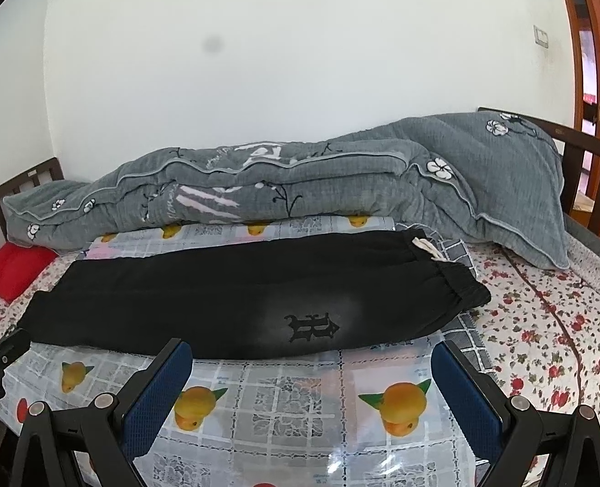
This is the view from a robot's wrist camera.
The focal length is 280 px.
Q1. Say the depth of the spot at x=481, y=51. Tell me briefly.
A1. The spot at x=481, y=51 lies at roughly 0.653m from the camera.

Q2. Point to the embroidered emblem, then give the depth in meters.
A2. x=314, y=327, 0.357m

